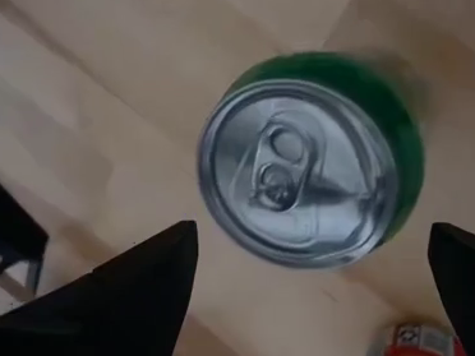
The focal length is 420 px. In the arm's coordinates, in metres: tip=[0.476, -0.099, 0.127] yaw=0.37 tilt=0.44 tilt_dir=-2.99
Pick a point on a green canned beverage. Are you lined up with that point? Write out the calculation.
Green canned beverage: at (309, 174)
Spot straight below the gripper: (319, 243)
Offset right in the picture ≈ -0.001 m
Offset up in the picture ≈ 0.020 m
Picture right, in the arm's axes = (cos(yaw), sin(yaw)) = (cos(0.37), sin(0.37)) = (0.932, 0.362)
Picture up, in the arm's axes = (-sin(yaw), cos(yaw)) = (-0.362, 0.932)
Move = offset right · picture right + offset up · picture up = -0.001 · (0.932, 0.362) + 0.020 · (-0.362, 0.932) = (-0.008, 0.018) m
Goal = tip + move = (0.476, -0.099) + (-0.008, 0.018) = (0.468, -0.081) m
Length of the move = √((-0.008)² + 0.018²) = 0.01970 m
Lined up (within 0.02 m)? 0.01970 < 0.02, so yes
